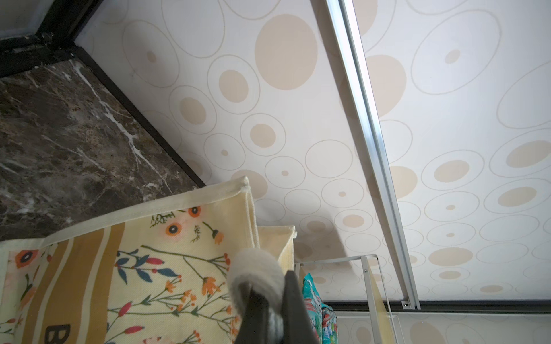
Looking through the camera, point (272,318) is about 69 mm away.
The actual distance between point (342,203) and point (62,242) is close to 520 mm.
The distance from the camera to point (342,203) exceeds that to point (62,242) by 329 mm.
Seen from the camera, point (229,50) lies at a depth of 331 mm.
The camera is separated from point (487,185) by 409 mm.
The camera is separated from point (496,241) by 505 mm.
